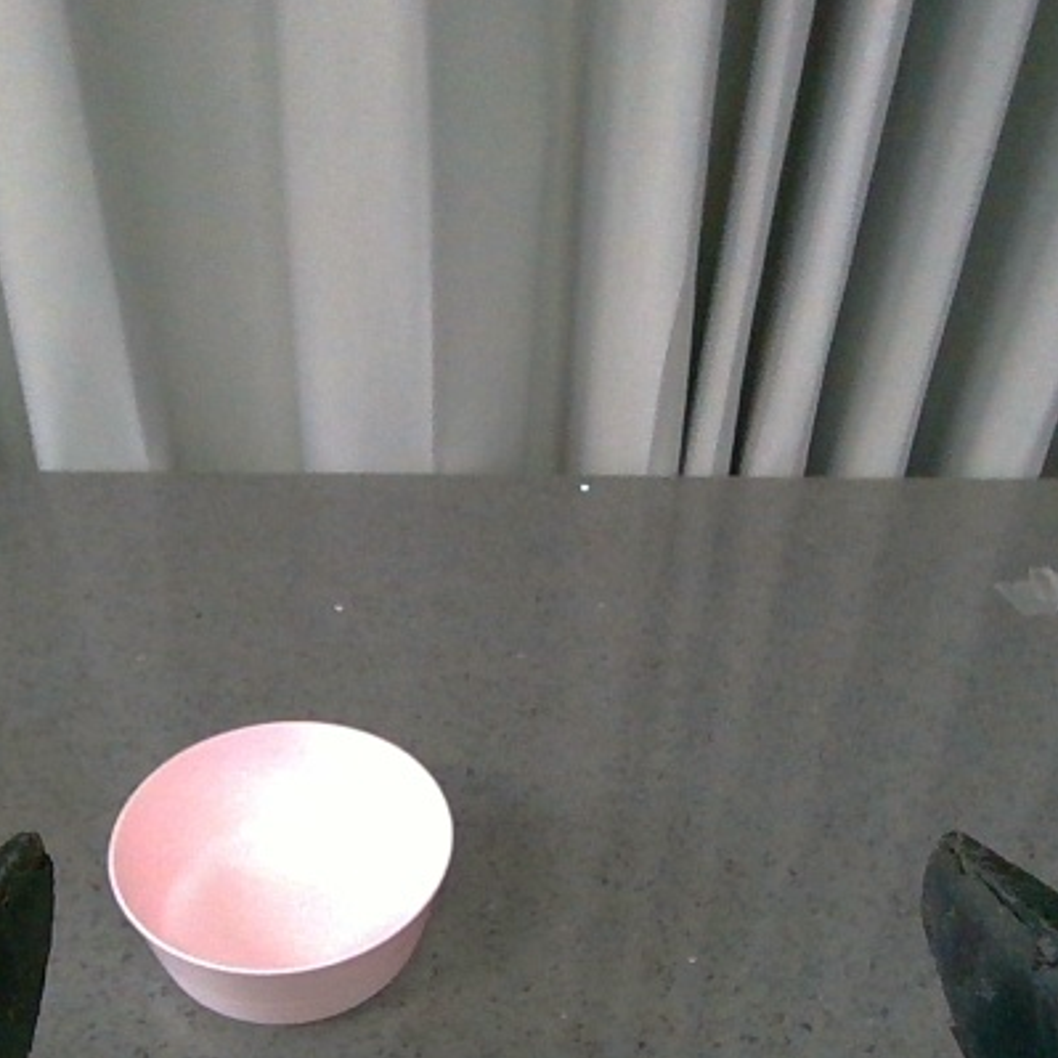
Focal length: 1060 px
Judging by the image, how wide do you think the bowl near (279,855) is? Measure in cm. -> 11.8 cm.
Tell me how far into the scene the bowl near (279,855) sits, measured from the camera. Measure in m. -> 0.423 m.
